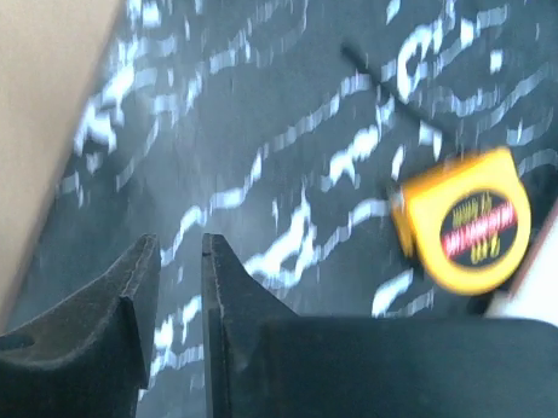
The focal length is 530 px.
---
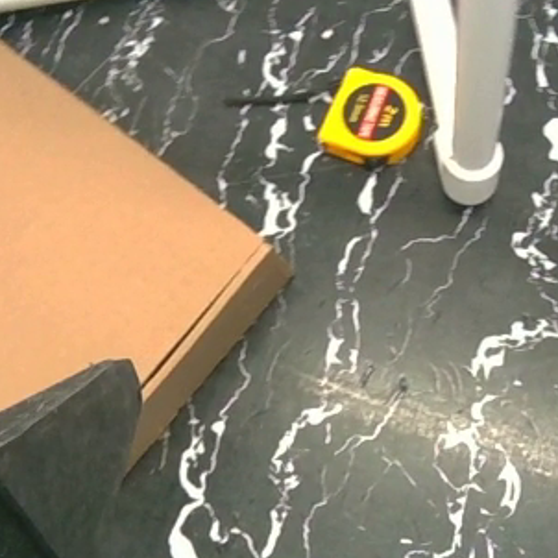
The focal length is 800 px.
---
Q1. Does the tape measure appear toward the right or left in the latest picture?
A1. Right

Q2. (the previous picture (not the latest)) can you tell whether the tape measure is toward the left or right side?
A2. Right

